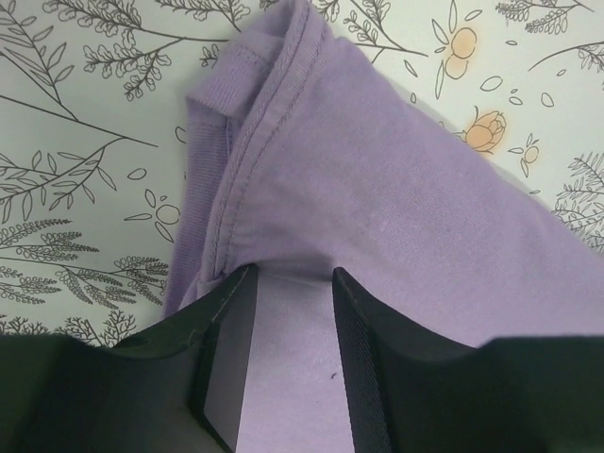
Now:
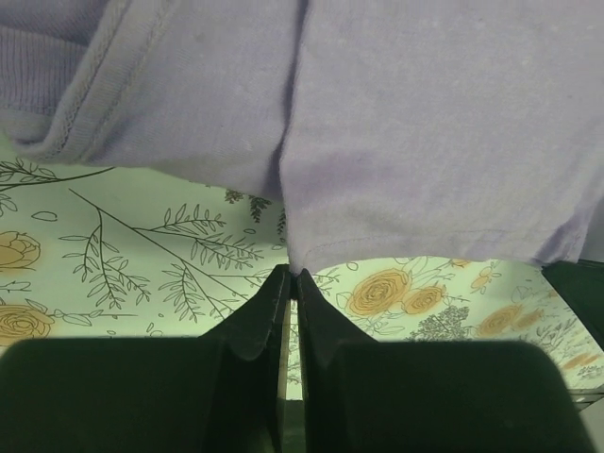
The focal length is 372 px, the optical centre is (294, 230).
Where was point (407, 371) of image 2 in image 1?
on the gripper
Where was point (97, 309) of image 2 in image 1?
out of view
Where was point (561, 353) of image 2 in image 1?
out of view
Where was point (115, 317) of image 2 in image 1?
out of view
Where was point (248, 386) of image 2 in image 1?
on the gripper
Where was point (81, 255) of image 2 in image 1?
out of view
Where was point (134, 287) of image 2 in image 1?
out of view
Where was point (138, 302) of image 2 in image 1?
out of view
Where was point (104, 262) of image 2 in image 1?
out of view
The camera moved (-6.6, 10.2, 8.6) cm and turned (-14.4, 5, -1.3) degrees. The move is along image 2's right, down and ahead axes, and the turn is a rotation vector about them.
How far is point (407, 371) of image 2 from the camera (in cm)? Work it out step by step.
Same point in image 1: it moves with the camera, so can't triangulate
Depth by eye ≈ 3.2 cm
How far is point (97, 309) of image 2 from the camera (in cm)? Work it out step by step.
Same point in image 1: out of view, so can't triangulate
Depth by eye ≈ 15.4 cm
